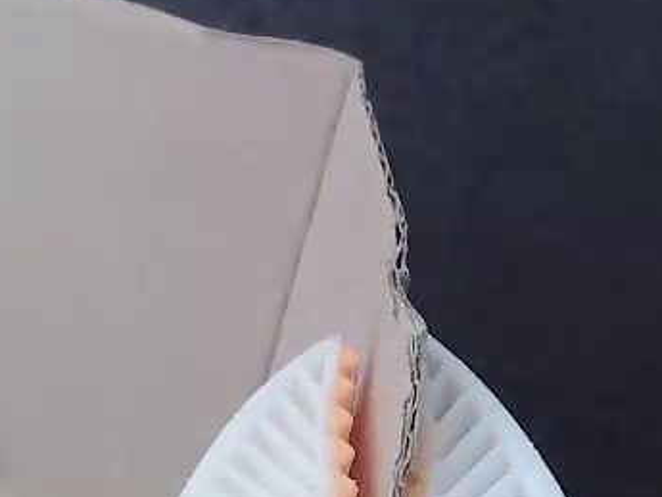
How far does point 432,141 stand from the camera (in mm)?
312

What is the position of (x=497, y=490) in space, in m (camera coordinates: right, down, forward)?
(0.020, 0.029, 0.123)

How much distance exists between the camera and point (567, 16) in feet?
1.045

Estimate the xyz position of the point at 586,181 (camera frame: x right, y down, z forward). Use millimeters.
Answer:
(73, -19, 298)

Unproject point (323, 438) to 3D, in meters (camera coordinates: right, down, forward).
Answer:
(-0.001, 0.025, 0.137)

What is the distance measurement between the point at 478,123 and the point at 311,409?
0.184 metres

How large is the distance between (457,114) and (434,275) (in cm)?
5.1

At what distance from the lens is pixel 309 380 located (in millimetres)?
148

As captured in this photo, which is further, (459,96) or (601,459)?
(459,96)

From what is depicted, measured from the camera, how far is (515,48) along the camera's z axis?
0.318 metres

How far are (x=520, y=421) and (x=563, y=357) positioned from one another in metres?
0.021

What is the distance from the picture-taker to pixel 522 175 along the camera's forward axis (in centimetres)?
30.2

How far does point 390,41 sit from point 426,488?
0.729 ft

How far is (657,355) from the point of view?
27.5 centimetres

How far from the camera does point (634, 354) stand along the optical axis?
27.7 centimetres

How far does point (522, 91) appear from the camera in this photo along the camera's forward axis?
0.312 metres

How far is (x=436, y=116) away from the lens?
1.032ft

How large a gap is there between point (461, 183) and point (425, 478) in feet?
0.610
